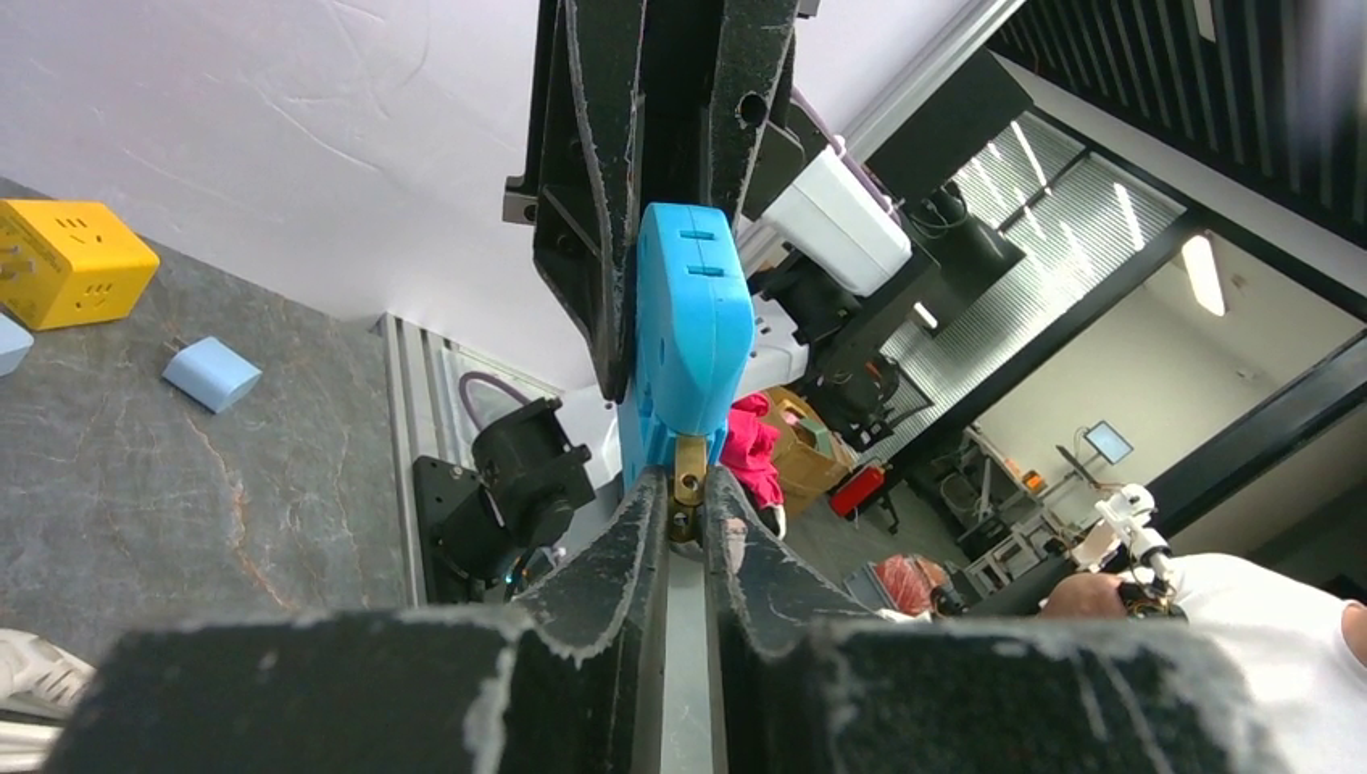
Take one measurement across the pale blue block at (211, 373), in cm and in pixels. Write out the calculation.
Real span ≈ 4.1 cm
Edges: (195, 397), (229, 349)
Span in the image = √((229 - 195)² + (397 - 349)²) = 59 px
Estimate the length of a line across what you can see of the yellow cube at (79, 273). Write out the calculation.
Real span ≈ 7.9 cm
Edges: (79, 202), (79, 323)
Span in the image = 323 - 202 = 121 px
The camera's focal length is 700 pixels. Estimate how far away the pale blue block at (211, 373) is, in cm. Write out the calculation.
Depth = focal length × real span / span in the image = 700 × 4.1 / 59 = 48.6 cm
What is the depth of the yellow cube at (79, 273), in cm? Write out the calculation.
Depth = focal length × real span / span in the image = 700 × 7.9 / 121 = 45.7 cm
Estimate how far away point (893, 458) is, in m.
4.355
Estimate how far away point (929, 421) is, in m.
4.326
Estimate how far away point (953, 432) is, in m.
4.288
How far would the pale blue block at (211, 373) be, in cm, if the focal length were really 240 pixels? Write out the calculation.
Depth = focal length × real span / span in the image = 240 × 4.1 / 59 = 16.7 cm
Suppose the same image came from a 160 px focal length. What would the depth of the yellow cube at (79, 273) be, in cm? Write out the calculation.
Depth = focal length × real span / span in the image = 160 × 7.9 / 121 = 10.4 cm
